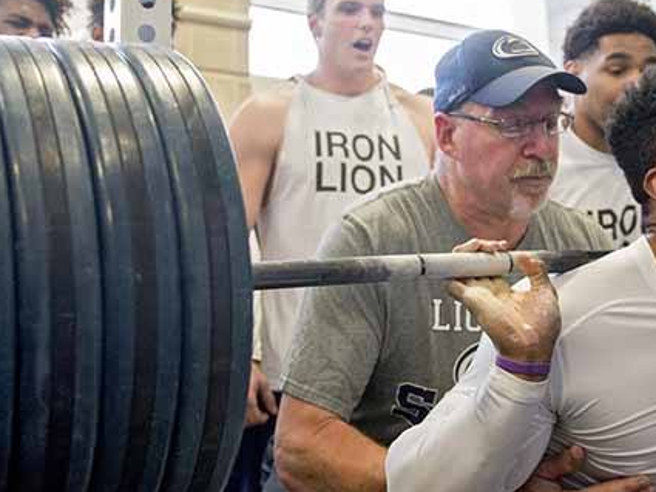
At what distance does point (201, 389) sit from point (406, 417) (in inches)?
22.2

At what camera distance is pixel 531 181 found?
1422 mm

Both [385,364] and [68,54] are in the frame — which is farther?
[385,364]

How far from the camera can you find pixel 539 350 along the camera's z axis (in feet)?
3.35

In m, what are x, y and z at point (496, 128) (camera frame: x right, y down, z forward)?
(0.25, -0.18, 1.44)

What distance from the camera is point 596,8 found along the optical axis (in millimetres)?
1937

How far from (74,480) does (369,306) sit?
59 centimetres

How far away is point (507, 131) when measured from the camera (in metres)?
1.43

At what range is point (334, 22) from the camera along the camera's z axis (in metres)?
2.24

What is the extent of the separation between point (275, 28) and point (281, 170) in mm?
3336

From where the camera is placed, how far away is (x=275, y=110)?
2105 mm

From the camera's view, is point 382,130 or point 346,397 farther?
point 382,130

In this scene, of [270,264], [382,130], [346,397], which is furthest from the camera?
[382,130]

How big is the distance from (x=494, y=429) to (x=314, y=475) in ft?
1.13

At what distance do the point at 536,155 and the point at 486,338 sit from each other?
1.30 feet

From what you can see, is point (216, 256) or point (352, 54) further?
point (352, 54)

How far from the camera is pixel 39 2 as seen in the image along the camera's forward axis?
2.04 meters

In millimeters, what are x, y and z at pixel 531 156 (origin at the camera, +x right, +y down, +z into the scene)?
(306, -135, 1426)

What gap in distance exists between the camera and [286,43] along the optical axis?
5281 mm

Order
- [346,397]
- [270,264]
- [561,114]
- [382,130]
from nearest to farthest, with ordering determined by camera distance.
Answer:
[270,264], [346,397], [561,114], [382,130]

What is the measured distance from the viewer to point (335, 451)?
1261 mm

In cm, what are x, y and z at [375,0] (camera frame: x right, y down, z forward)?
(11, -58, 229)

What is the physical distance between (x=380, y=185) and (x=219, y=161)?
1263 millimetres
